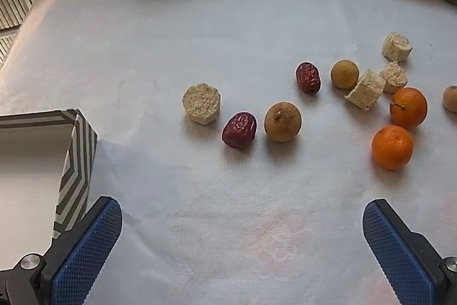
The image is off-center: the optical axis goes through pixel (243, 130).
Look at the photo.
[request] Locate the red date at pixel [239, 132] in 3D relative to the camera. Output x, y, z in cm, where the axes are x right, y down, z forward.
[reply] -0.2, 0.7, 19.6
